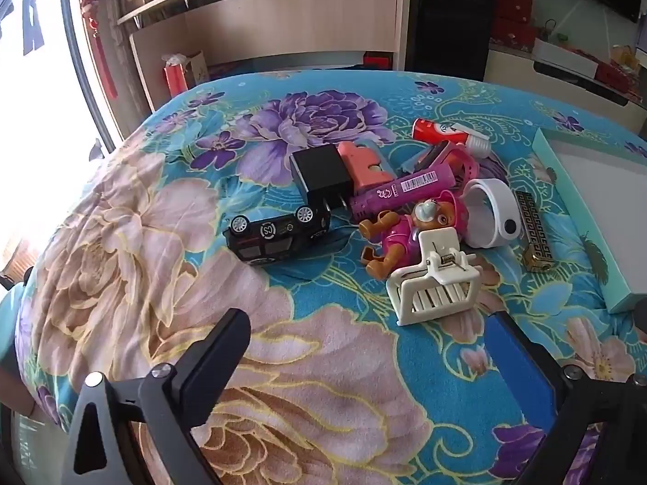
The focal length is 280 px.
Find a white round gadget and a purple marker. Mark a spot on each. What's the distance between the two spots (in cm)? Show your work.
White round gadget: pixel (486, 220), depth ≈ 20.6 cm
Purple marker: pixel (422, 185), depth ≈ 19.7 cm
Offset in the image plane ≈ 5.9 cm
Depth offset = 20.6 - 19.7 = 0.9 cm
Straight-line distance = sqrt(offset in the image plane^2 + depth offset^2) = sqrt(5.9^2 + 0.9^2) = 6.0 cm
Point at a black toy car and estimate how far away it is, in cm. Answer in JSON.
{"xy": [272, 239], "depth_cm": 17.0}
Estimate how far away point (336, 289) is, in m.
0.172
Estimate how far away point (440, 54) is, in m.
1.086
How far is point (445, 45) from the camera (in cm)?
104.9
